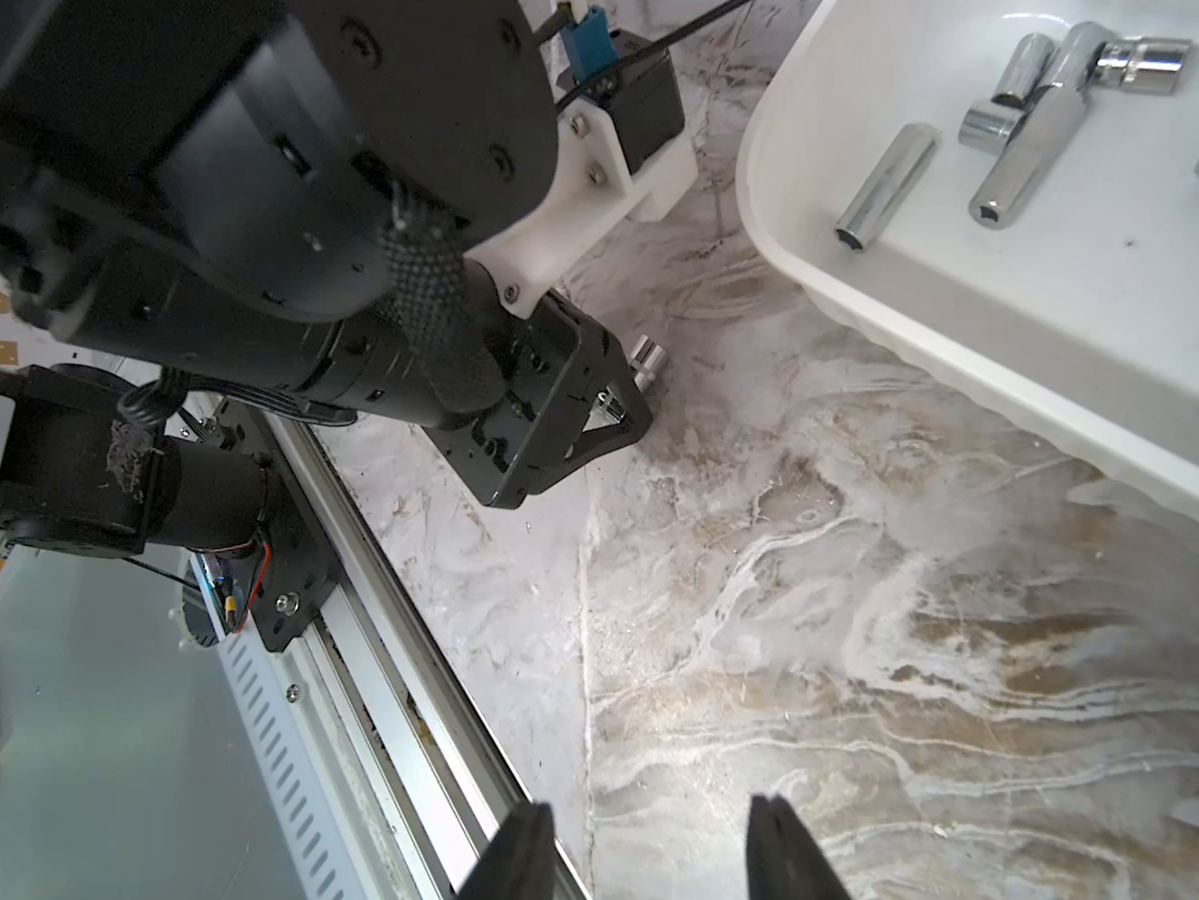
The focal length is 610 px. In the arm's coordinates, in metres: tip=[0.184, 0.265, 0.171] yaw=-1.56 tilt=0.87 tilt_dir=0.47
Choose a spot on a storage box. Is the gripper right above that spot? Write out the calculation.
Storage box: pixel (775, 133)
Going straight down, the gripper lands at: (852, 744)
Error right in the picture ~ 0.002 m
Error up in the picture ~ 0.206 m
Picture right, in the arm's axes = (cos(yaw), sin(yaw)) = (cos(-1.56), sin(-1.56)) = (0.011, -1.000)
Picture up, in the arm's axes = (-sin(yaw), cos(yaw)) = (1.000, 0.011)
Move = error right * picture right + error up * picture up = 0.002 * (0.011, -1.000) + 0.206 * (1.000, 0.011) = (0.206, 0.000) m
Target = tip + move = (0.184, 0.265) + (0.206, 0.000) = (0.390, 0.265) m
Distance to move = sqrt(0.206**2 + 0.000**2) = 0.206 m
Lined up (within 0.02 m)? 0.206 >= 0.02, so no
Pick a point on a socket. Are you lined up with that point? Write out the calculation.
Socket: pixel (649, 358)
Going straight down, the gripper lands at: (852, 744)
Error right in the picture ~ -0.079 m
Error up in the picture ~ 0.162 m
Picture right, in the arm's axes = (cos(yaw), sin(yaw)) = (cos(-1.56), sin(-1.56)) = (0.011, -1.000)
Picture up, in the arm's axes = (-sin(yaw), cos(yaw)) = (1.000, 0.011)
Move = error right * picture right + error up * picture up = -0.079 * (0.011, -1.000) + 0.162 * (1.000, 0.011) = (0.161, 0.081) m
Target = tip + move = (0.184, 0.265) + (0.161, 0.081) = (0.345, 0.346) m
Distance to move = sqrt(0.161**2 + 0.081**2) = 0.180 m
Lined up (within 0.02 m)? 0.180 >= 0.02, so no
